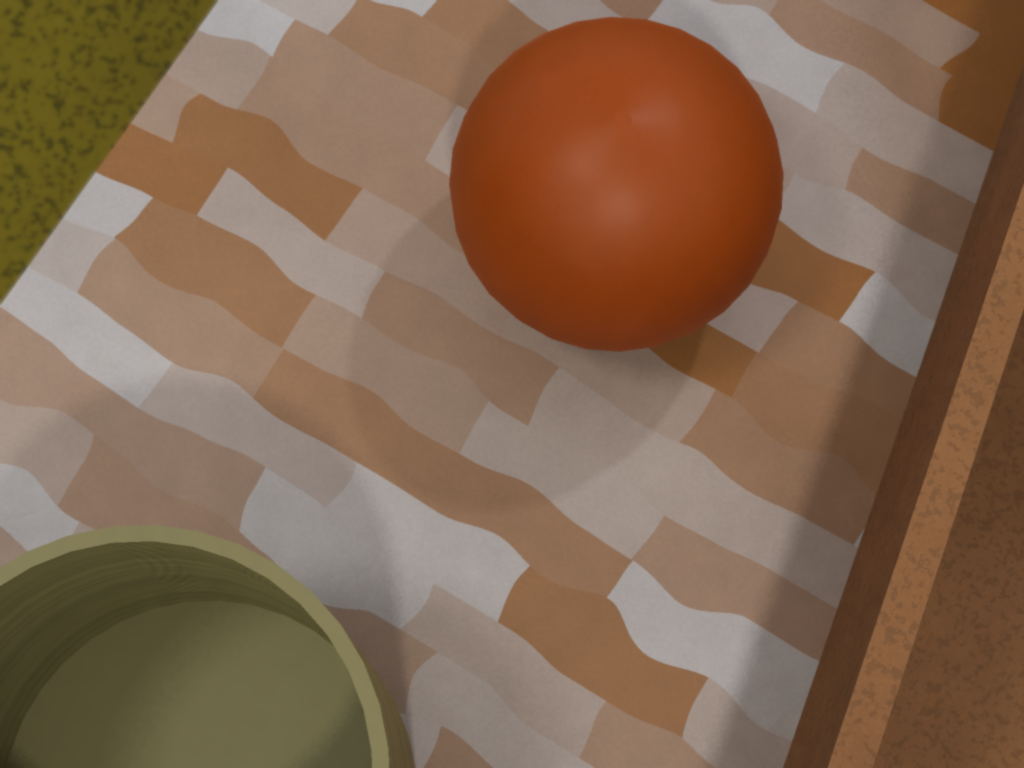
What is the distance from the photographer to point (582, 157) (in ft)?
1.206

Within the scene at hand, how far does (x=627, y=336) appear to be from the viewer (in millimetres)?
388

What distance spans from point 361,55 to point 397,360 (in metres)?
0.076

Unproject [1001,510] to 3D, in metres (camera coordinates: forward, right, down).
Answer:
(0.416, 0.108, 0.028)

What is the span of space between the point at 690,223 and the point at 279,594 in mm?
108

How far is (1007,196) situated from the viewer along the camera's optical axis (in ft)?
1.241

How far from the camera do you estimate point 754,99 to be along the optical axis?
0.388 meters

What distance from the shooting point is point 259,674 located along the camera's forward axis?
0.408m

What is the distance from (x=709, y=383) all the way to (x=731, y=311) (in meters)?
0.018

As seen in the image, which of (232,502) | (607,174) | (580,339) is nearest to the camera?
(607,174)

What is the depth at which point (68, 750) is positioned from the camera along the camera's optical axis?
40.4 centimetres

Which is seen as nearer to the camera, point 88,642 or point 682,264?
point 682,264

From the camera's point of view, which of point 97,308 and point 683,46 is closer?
point 683,46

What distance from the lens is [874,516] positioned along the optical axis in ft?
1.336

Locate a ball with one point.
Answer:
[616,184]

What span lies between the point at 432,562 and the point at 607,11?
0.139m

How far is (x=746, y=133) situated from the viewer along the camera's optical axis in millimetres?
378

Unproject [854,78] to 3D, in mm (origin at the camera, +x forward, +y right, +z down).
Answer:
(446, 81, -72)
